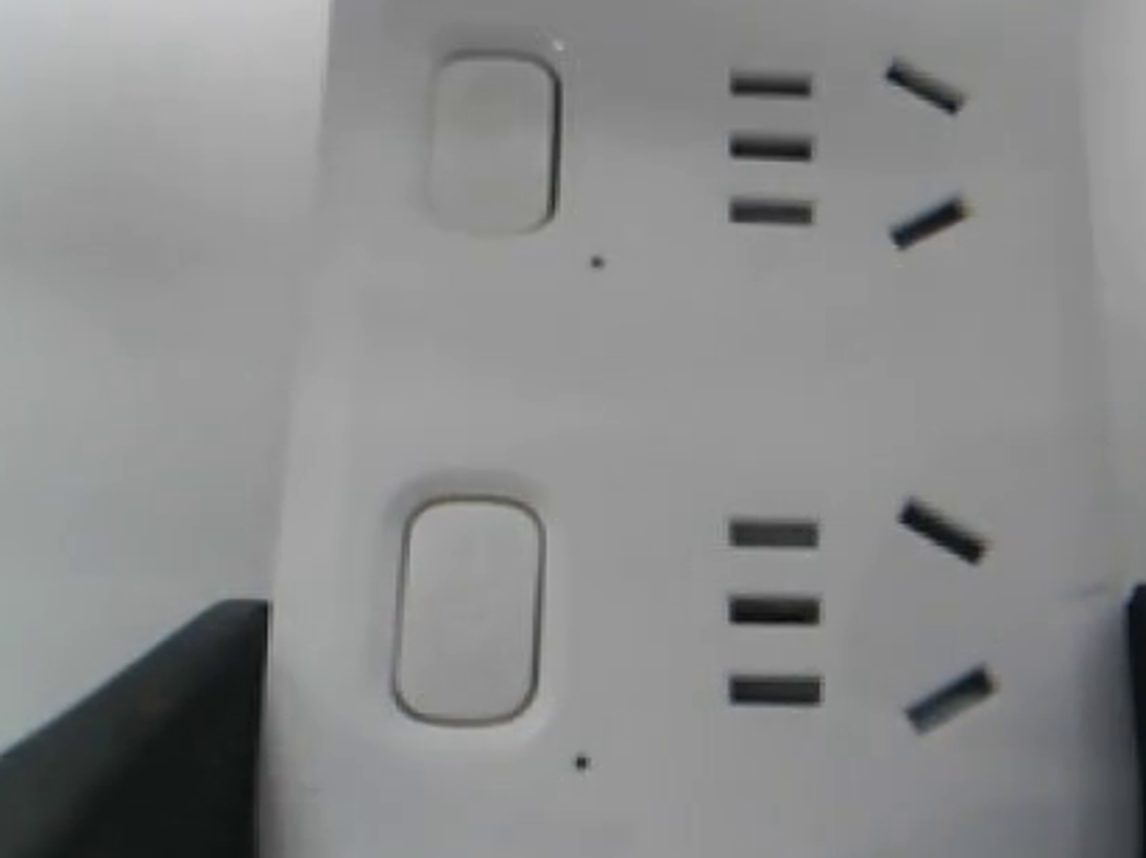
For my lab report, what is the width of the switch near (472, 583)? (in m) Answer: 0.011 m
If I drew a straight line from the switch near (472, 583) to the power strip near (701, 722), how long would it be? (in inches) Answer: 0.8 in
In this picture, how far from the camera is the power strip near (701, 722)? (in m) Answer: 0.104 m
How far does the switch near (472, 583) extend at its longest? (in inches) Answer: 0.7 in
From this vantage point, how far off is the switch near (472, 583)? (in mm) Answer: 106 mm
